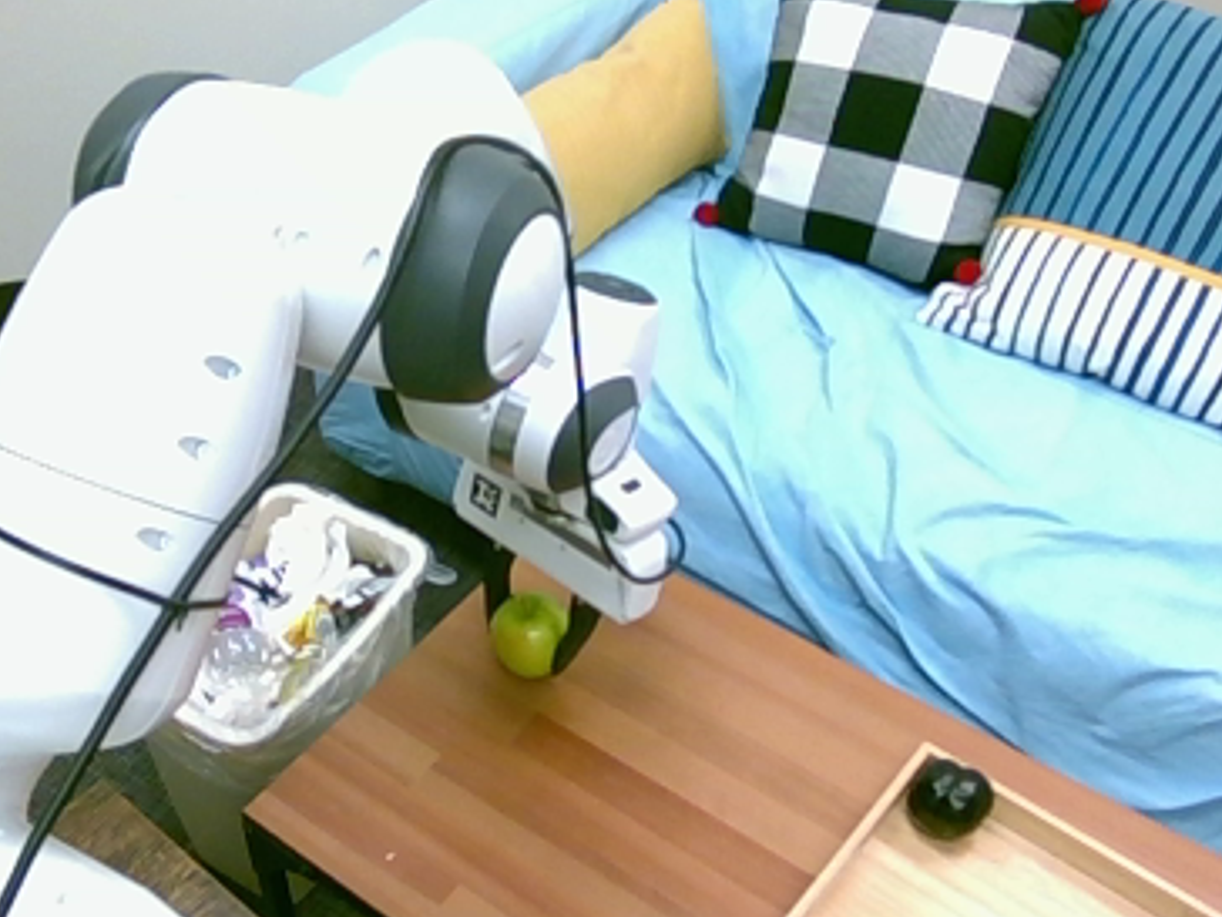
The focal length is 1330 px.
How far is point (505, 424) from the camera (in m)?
0.920
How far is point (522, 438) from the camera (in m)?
0.917
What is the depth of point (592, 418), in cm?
90.9
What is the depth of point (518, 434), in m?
0.918
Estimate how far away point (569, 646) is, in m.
1.130
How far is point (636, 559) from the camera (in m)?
1.027
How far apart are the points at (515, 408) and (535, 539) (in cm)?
20.9
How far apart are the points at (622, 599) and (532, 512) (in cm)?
11.0
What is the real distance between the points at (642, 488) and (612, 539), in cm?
4.7
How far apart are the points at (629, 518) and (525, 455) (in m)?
0.129
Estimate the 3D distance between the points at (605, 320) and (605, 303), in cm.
1.3
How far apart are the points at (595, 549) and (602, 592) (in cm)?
3.6
